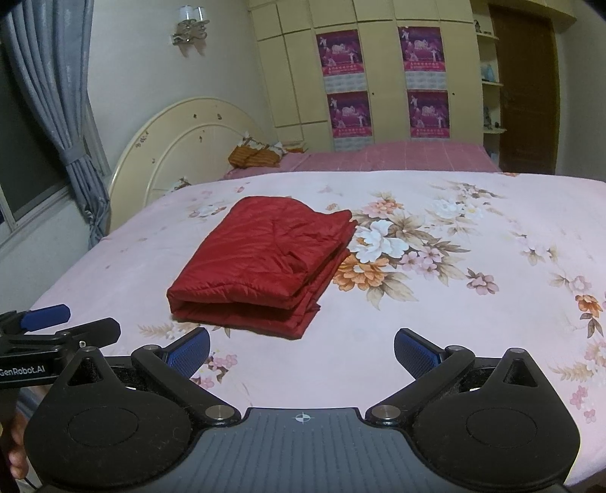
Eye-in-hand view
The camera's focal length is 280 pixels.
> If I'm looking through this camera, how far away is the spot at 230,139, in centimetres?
196.7 cm
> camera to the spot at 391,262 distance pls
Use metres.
0.451 m
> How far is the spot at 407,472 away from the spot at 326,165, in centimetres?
201.4 cm
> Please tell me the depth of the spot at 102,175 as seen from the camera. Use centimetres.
107.2 cm
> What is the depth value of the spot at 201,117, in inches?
64.3 in
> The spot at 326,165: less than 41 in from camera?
no
